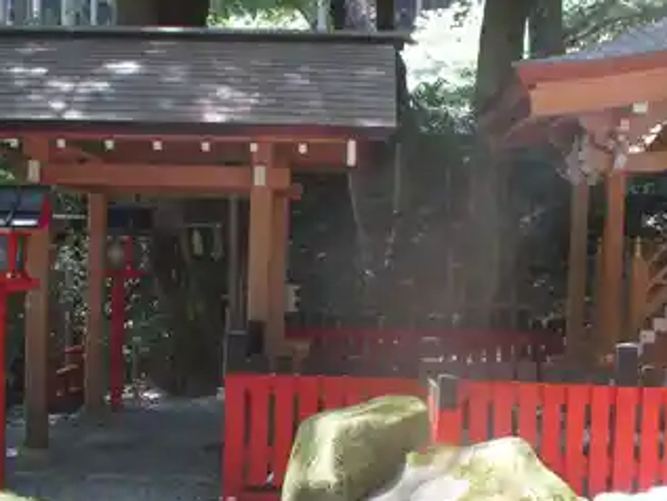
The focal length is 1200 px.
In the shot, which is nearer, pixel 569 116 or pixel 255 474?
pixel 255 474

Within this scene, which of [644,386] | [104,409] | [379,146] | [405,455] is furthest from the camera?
[379,146]

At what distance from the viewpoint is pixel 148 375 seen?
59.9 feet

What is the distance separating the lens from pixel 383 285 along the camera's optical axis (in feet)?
65.6

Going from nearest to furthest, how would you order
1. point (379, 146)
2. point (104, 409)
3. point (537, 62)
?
point (537, 62), point (104, 409), point (379, 146)

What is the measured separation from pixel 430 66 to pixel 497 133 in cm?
1747

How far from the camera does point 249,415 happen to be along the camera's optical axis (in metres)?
9.83

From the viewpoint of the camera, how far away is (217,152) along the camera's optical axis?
38.8 ft

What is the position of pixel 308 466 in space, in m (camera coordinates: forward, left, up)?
(7.18, 0.15, -1.31)

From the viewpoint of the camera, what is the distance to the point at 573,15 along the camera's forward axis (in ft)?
82.2

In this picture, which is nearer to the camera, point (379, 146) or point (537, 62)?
point (537, 62)

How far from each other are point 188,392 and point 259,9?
11.7 meters

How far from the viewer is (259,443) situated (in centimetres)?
981

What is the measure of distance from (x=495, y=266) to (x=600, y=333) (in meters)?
4.01

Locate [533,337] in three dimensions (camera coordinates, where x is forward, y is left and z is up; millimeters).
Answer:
(15122, -2510, -1105)

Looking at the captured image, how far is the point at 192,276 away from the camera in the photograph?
17242 millimetres

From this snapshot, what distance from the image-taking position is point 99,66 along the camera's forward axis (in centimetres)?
1153

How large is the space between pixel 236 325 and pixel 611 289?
5447mm

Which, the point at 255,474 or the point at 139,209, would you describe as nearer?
the point at 255,474

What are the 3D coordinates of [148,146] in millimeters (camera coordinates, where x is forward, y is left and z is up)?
(11712, 1803, 1007)

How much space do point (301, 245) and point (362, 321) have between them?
4664 mm

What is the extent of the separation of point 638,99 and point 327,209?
1041 centimetres

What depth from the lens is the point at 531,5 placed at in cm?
1752
